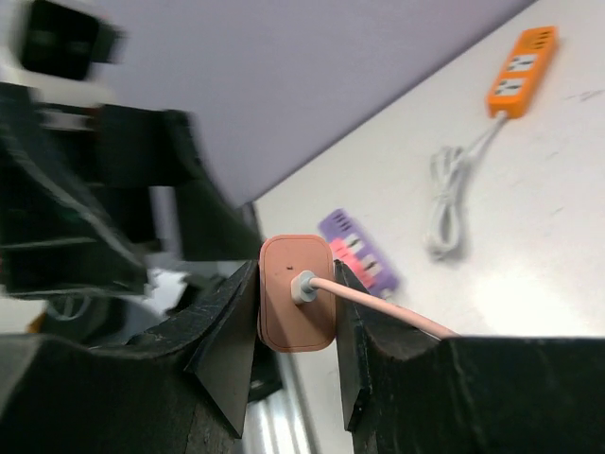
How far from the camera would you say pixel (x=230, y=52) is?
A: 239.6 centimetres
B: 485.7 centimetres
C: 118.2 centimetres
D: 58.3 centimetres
D
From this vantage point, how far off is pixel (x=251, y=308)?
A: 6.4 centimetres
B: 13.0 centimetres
B
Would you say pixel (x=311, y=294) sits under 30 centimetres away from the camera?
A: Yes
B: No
A
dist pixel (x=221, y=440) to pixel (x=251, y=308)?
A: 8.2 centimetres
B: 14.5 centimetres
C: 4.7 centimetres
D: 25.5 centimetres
C
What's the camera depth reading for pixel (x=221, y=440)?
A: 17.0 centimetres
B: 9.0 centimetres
B
